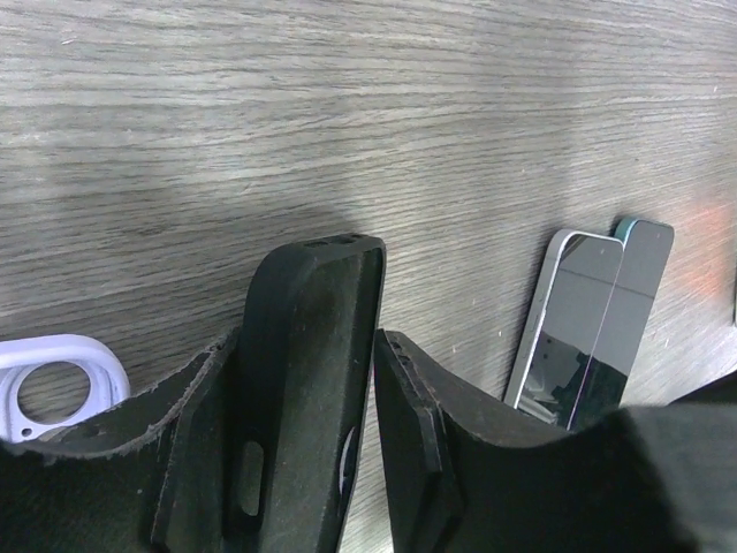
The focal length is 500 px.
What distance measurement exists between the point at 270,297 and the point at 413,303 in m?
0.091

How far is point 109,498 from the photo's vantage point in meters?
0.052

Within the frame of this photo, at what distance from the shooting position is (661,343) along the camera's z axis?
41.8 cm

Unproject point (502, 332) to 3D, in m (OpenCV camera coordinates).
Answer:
(0.066, 0.028, 0.252)

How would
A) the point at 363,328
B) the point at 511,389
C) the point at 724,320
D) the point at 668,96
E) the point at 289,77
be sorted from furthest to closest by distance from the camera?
the point at 724,320, the point at 668,96, the point at 511,389, the point at 363,328, the point at 289,77

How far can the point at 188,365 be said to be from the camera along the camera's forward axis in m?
0.107

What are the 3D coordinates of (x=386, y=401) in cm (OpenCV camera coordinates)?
(0.4, 3.3, 13.2)

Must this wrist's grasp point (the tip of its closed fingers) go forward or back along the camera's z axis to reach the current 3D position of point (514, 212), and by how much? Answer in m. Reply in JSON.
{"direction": "forward", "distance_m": 0.084}

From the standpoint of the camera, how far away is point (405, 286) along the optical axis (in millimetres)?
196

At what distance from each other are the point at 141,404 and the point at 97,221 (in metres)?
0.054

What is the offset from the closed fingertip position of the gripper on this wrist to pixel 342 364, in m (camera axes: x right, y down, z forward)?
(0.008, 0.009, 0.008)

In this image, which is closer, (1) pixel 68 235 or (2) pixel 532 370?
(1) pixel 68 235

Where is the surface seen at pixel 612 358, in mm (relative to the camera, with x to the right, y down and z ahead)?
(156, 53, 333)

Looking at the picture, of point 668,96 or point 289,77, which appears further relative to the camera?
point 668,96

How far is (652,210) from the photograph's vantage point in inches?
13.23

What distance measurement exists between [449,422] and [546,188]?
0.192 metres

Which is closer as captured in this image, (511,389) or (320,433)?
(320,433)

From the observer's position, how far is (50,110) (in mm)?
103

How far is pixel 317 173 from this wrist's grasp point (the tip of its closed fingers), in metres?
0.051

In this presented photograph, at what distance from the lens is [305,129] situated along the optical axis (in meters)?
0.148

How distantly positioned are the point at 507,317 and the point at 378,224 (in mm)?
104

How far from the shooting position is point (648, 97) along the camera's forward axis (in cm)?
29.4

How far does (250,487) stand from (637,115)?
28.3cm

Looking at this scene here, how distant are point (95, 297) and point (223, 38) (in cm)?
7.4

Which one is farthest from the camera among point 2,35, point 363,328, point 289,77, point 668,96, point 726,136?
point 726,136

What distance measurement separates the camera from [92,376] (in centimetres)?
12.0

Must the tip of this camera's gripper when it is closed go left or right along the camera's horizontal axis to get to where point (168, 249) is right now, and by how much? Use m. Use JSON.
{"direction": "left", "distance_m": 0.037}
